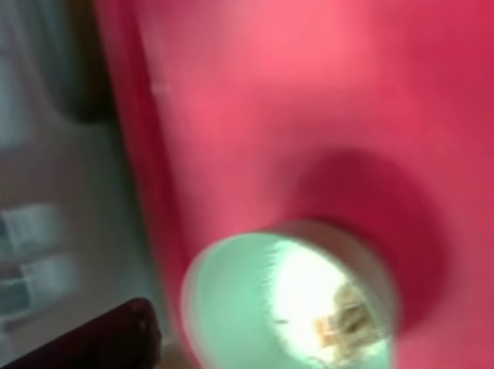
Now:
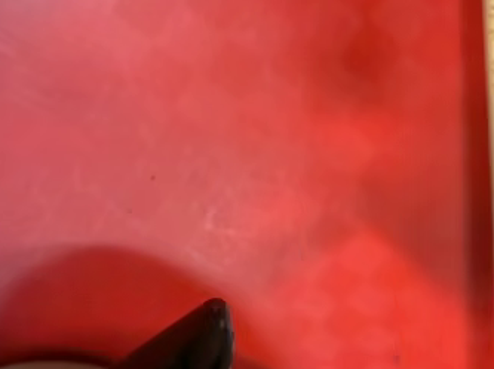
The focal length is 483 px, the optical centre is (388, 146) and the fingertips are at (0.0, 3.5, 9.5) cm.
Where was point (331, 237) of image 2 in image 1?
[491, 160]
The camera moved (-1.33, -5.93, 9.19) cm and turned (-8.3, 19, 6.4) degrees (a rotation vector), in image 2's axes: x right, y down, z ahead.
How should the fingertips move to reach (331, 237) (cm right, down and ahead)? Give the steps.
In image 1: (491, 160)
Lens distortion: small
Corrected for the turn = (491, 160) rotated by (8.3, -19, -6.4) degrees = (326, 87)
Shift in y = 87 - 237 = -150 px
Pixels from centre = 87 - 146 = -59 px
Depth = (focal length × move down - pixels from centre × move ahead) / shift = (483 × (-5.93) - (-59) × 9.19) / (-150) = (-2864.19 - (-542.21)) / (-150) = -2321.98 / (-150) = 15.5 cm
Right of the camera = (x - centre x) × depth / focal length = (331 - 388) × 15.5 / 483 = -1.8 cm
Down from the camera = (y - centre y) × depth / focal length = (237 - 146) × 15.5 / 483 = 2.9 cm
Offset = (right, down, depth) - fingertips = (-1.8, 2.9, 15.5) - (0.0, 3.5, 9.5) = (-1.8, -0.6, 6.0) cm
Between the fingers? no
